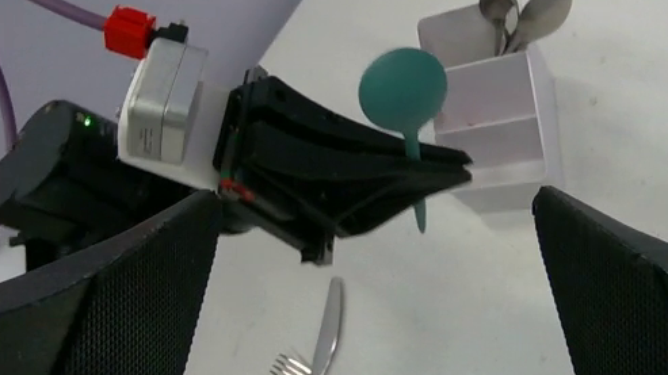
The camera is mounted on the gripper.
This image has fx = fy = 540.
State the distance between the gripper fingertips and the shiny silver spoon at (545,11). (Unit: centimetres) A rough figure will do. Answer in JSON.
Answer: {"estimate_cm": 29}
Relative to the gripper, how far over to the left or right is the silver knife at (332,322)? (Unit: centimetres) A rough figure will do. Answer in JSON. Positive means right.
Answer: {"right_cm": -5}
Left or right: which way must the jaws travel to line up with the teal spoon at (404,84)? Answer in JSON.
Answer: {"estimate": "right"}
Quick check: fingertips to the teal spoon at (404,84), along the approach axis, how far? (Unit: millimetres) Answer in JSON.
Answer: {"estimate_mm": 84}
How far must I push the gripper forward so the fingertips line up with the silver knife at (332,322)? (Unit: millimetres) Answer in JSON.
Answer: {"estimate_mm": 107}
